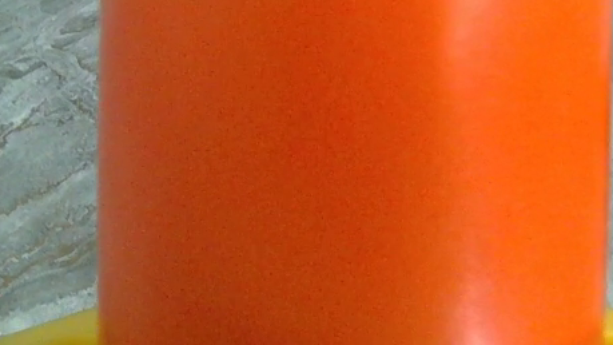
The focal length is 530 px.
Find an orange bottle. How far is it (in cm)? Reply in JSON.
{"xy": [355, 15], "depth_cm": 4.5}
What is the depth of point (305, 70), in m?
0.045
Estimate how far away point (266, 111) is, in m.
0.046
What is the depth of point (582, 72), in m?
0.052
